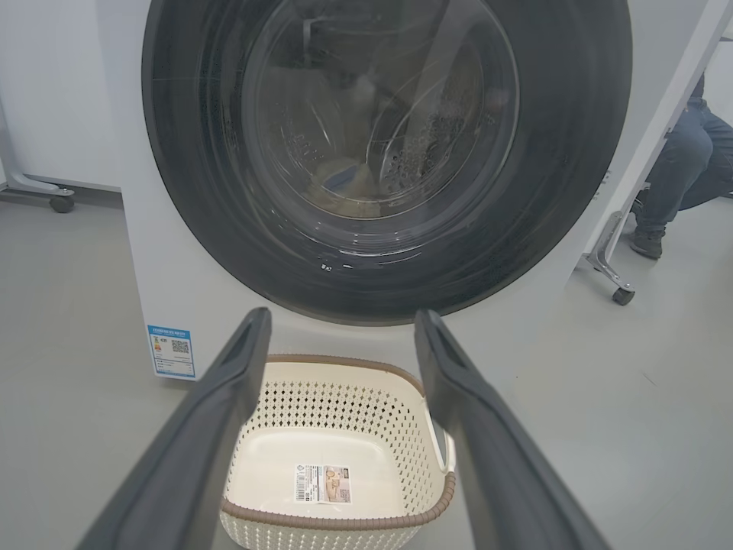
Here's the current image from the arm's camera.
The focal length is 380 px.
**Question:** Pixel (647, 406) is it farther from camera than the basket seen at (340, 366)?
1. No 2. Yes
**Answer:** 2

